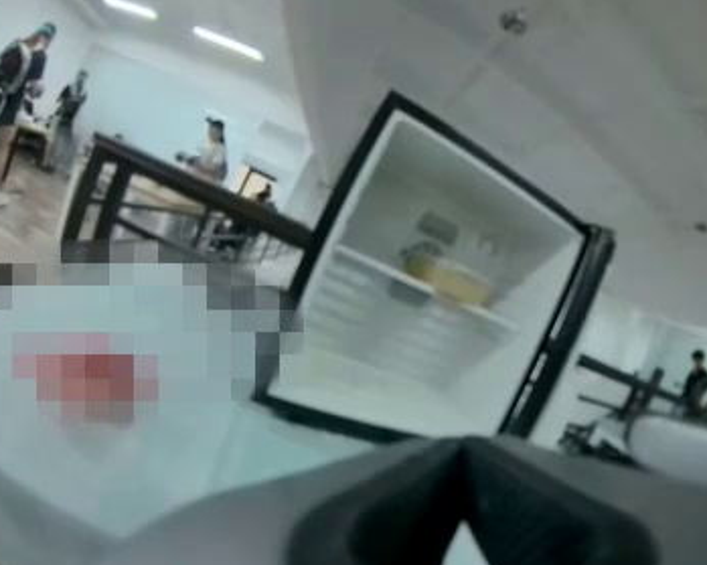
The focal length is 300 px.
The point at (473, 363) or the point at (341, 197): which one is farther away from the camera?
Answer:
the point at (473, 363)
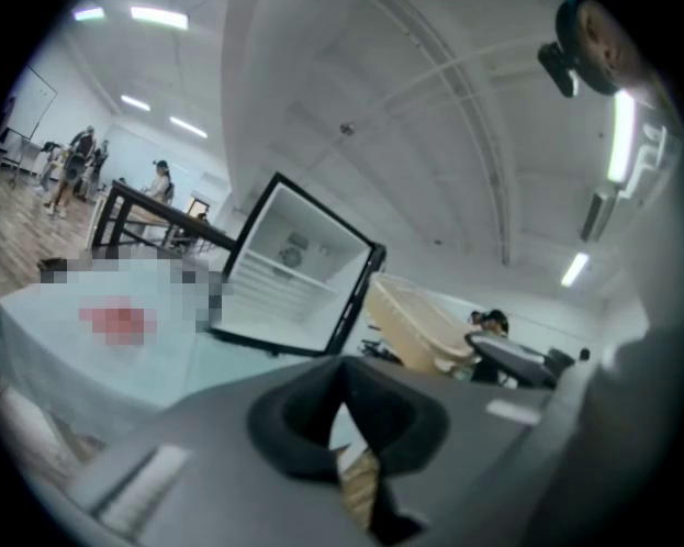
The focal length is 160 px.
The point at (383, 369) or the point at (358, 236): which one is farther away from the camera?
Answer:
the point at (358, 236)
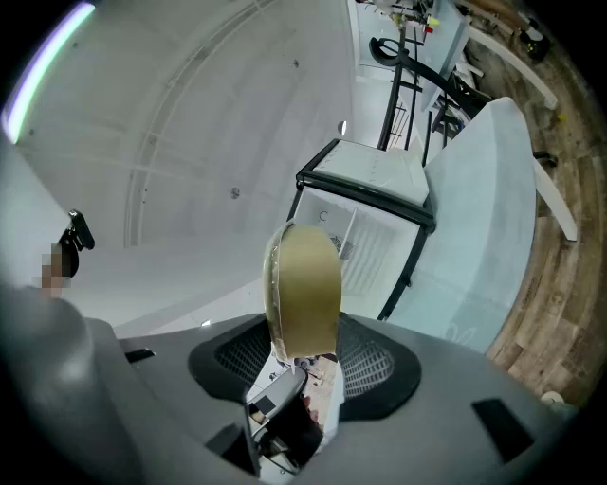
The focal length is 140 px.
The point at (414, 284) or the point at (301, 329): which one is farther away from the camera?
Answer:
the point at (414, 284)
